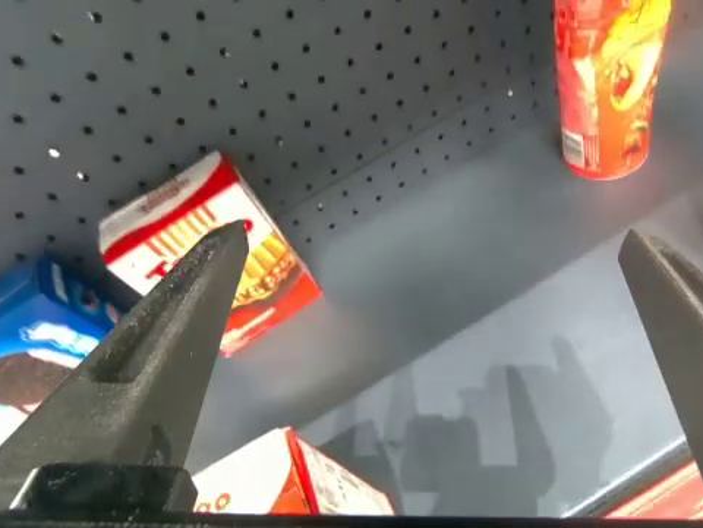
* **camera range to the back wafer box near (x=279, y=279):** 0.358 meters
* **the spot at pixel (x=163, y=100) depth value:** 0.304 meters
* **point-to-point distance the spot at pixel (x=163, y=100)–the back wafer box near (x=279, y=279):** 0.136 meters
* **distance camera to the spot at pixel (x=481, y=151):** 0.430 meters
